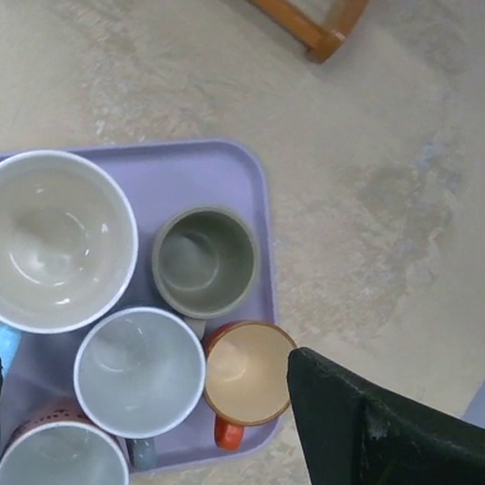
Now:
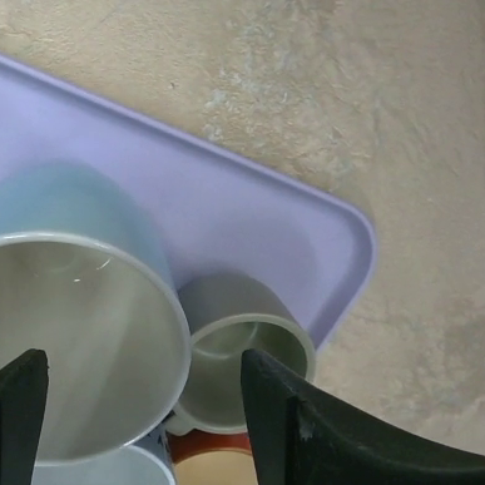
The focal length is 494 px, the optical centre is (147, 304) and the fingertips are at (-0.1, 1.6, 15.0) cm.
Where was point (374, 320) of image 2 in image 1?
[299, 213]
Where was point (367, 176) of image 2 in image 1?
[220, 123]
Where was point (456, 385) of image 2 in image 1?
[402, 233]
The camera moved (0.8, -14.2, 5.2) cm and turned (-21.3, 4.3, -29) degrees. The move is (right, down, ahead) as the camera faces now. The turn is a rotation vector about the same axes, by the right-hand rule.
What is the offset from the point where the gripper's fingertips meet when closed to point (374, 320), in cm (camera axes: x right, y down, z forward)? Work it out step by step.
Match in image 1: (299, 213)
Lens distortion: small
Without the rotation = (299, 213) rotated by (21.3, -4.3, 29) degrees = (351, 103)
Shift in y = 103 - 320 = -217 px
Pixels from centre = 103 - 304 = -201 px
Depth = (focal length × move down - pixels from centre × move ahead) / shift = (494 × (-14.2) - (-201) × 5.2) / (-217) = (-7014.8 - (-1045.2)) / (-217) = -5969.6 / (-217) = 27.5 cm
Right of the camera = (x - centre x) × depth / focal length = (374 - 147) × 27.5 / 494 = 12.6 cm
Down from the camera = (y - centre y) × depth / focal length = (320 - 304) × 27.5 / 494 = 0.9 cm
From the fingertips = (right, down, depth) - fingertips = (12.6, 0.9, 27.5) - (-0.1, 1.6, 15.0) = (12.7, -0.7, 12.5) cm
Would closing now pinch that exact spot? no
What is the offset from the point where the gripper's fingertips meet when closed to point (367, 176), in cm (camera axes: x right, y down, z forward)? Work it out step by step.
Match in image 1: (220, 123)
Lens distortion: small
Without the rotation = (220, 123) rotated by (21.3, -4.3, 29) degrees = (341, -48)
Shift in y = -48 - 176 = -224 px
Pixels from centre = -48 - 304 = -352 px
Depth = (focal length × move down - pixels from centre × move ahead) / shift = (494 × (-14.2) - (-352) × 5.2) / (-224) = (-7014.8 - (-1830.4)) / (-224) = -5184.4 / (-224) = 23.1 cm
Right of the camera ≈ 10.4 cm
Down from the camera ≈ -6.1 cm
From the fingertips = (right, down, depth) - fingertips = (10.4, -6.1, 23.1) - (-0.1, 1.6, 15.0) = (10.5, -7.7, 8.1) cm
Would closing now pinch that exact spot? no
